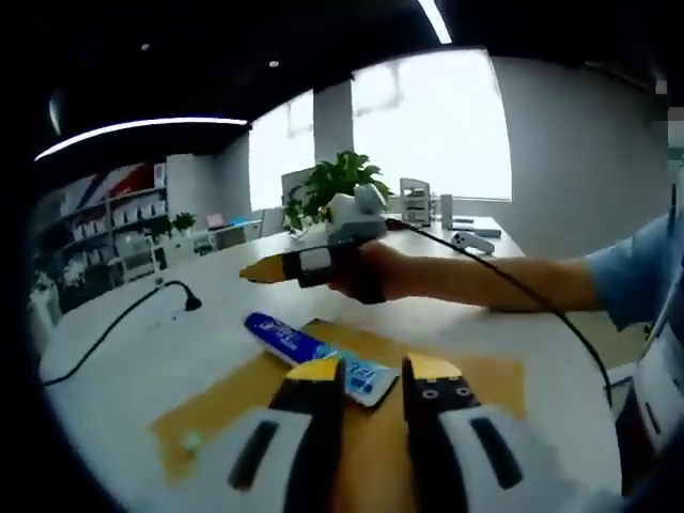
[request] how far between the spot at pixel [391, 249] and the spot at pixel [542, 157]
a) 2.33 m
b) 4.10 m
[reply] a) 2.33 m
[request] Guess how far the spot at pixel [391, 249] is from the lens.
a) 0.27 m
b) 0.48 m
[reply] a) 0.27 m
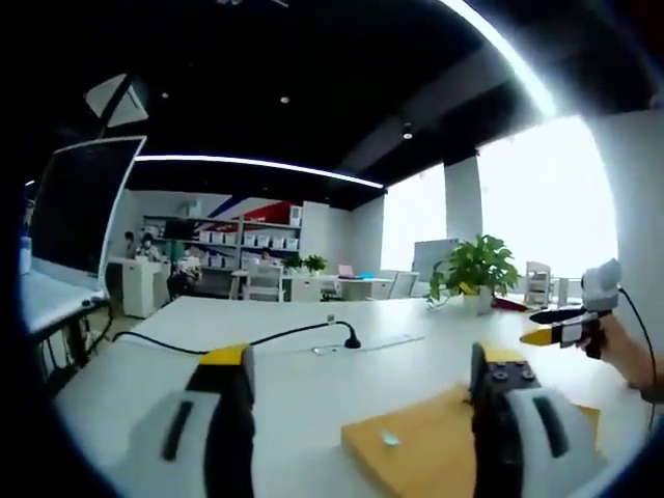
[request] how far between the spot at pixel [365, 366] and the spot at pixel [392, 409]
a) 0.20 m
b) 0.28 m
c) 0.40 m
d) 0.14 m
[reply] d) 0.14 m
[request] Guess how far the spot at pixel [273, 212] is from the lens.
a) 4.95 m
b) 3.24 m
c) 7.58 m
[reply] a) 4.95 m
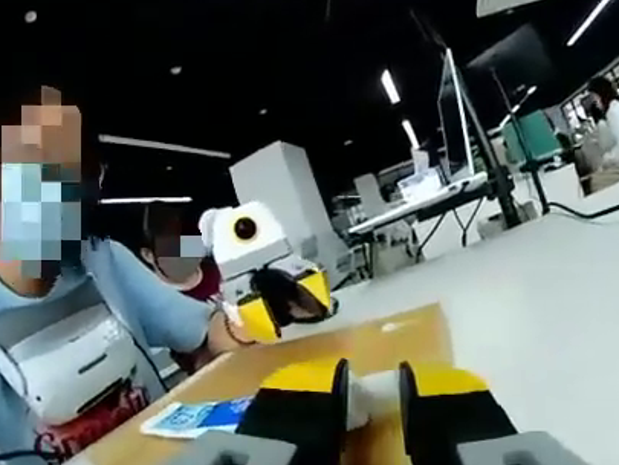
[request] how far between the spot at pixel [576, 347] and the spot at pixel [460, 337]
a) 0.10 m
b) 0.06 m
[reply] a) 0.10 m
[request] Guess how far the spot at pixel [460, 337] is from the lens.
a) 0.16 m
b) 0.23 m
[reply] b) 0.23 m
